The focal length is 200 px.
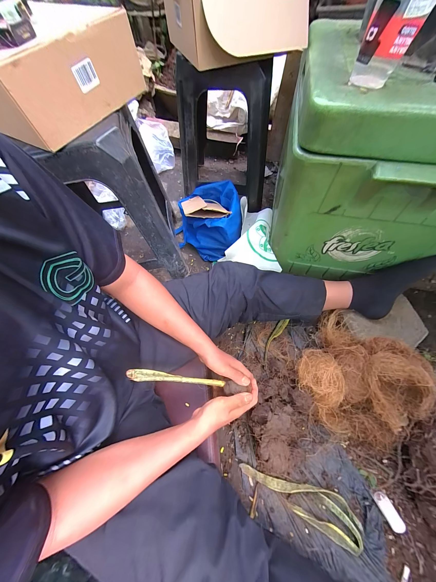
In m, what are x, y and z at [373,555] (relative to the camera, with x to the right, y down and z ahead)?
(0.315, 0.534, 0.410)

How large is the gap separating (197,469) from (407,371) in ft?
1.440

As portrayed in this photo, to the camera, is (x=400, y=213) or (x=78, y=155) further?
(x=400, y=213)

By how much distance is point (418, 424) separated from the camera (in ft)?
1.340

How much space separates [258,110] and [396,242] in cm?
54.9

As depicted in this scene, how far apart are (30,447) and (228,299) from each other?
1.222ft

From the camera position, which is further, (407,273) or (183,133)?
(183,133)

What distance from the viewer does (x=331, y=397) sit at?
0.436m

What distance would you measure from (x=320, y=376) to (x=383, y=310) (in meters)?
0.283

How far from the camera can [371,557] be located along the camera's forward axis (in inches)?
16.12

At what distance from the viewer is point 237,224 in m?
0.686

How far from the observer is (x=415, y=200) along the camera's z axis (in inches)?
15.88

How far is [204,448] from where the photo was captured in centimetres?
44.0

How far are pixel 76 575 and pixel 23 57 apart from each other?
816 millimetres

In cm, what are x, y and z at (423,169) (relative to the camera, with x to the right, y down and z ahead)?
(35.1, -20.8, 34.6)

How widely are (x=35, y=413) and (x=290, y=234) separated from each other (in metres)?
0.595

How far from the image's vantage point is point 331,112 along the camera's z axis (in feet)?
1.030

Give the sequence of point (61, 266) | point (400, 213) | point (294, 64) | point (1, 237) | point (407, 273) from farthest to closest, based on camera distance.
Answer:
point (294, 64) > point (407, 273) > point (400, 213) > point (61, 266) > point (1, 237)

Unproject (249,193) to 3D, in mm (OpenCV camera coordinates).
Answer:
(124, -385, 804)

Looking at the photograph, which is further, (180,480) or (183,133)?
(183,133)

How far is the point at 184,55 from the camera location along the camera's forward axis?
51.3 cm

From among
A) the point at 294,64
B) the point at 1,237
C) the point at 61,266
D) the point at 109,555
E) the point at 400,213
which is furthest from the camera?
the point at 294,64

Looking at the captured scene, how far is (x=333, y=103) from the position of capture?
30.7 centimetres
